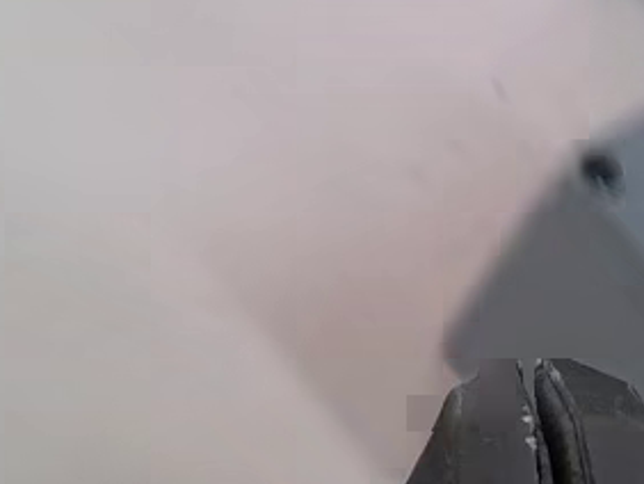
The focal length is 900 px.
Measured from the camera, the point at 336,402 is 6.1 inches away.
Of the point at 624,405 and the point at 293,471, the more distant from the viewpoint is the point at 293,471.
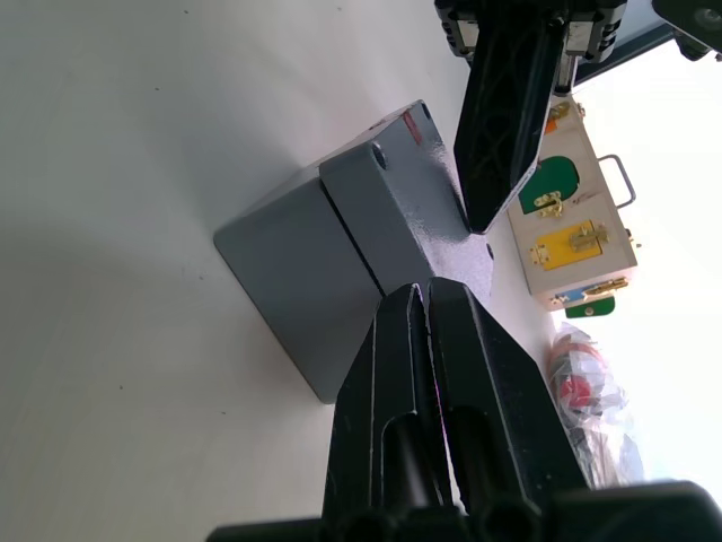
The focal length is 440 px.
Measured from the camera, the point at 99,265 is 3.7 inches away.
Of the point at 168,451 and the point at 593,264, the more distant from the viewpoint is the point at 593,264.
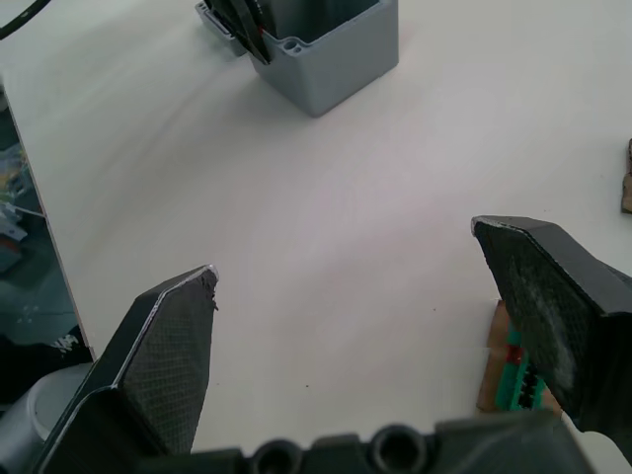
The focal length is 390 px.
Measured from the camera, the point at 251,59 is 10.1 inches away.
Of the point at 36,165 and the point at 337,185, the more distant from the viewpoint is the point at 36,165.
